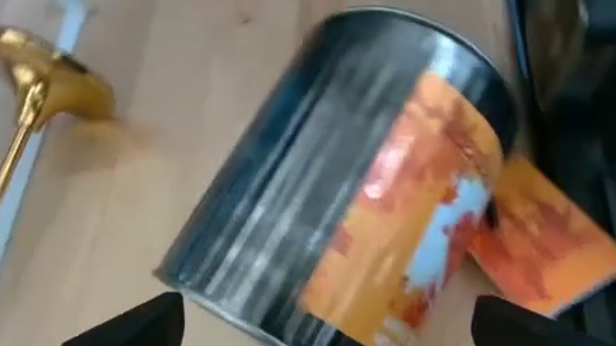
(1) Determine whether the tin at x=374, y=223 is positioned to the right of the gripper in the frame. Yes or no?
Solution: Yes
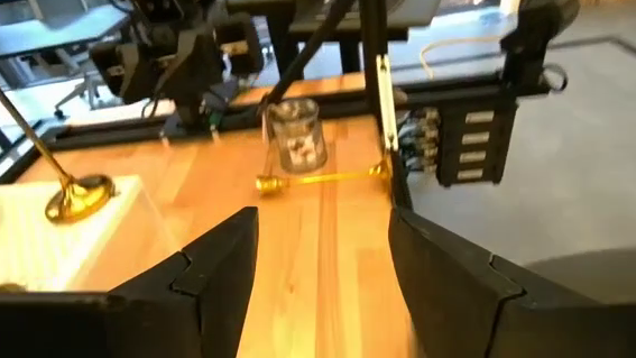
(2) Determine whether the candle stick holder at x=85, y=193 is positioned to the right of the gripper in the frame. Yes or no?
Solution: No
